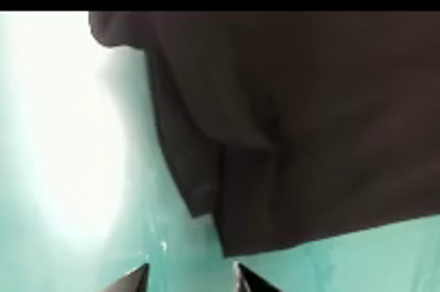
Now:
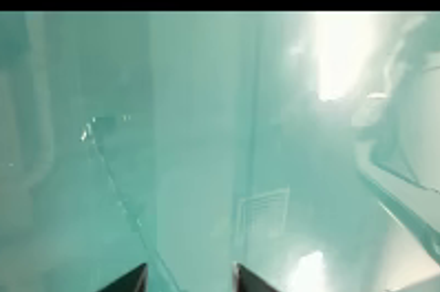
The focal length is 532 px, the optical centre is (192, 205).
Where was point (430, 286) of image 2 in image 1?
out of view
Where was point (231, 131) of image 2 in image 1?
out of view
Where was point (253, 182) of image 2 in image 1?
out of view
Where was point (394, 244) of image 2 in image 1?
out of view
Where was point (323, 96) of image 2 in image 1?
out of view
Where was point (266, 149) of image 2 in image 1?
out of view
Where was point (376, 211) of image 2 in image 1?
out of view
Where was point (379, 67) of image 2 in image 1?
out of view
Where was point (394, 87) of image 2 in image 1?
out of view
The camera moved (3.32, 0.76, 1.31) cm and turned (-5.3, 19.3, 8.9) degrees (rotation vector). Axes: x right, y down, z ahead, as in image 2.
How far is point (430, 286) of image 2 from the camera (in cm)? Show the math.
In image 1: out of view, so can't triangulate
Depth ≈ 54.1 cm
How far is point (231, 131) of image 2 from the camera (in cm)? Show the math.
In image 1: out of view, so can't triangulate
Depth ≈ 35.8 cm
